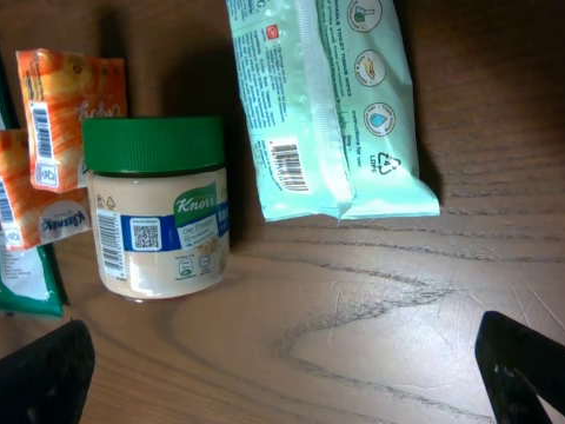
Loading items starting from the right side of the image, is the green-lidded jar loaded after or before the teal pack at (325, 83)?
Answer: after
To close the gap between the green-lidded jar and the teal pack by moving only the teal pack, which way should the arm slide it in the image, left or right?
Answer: left
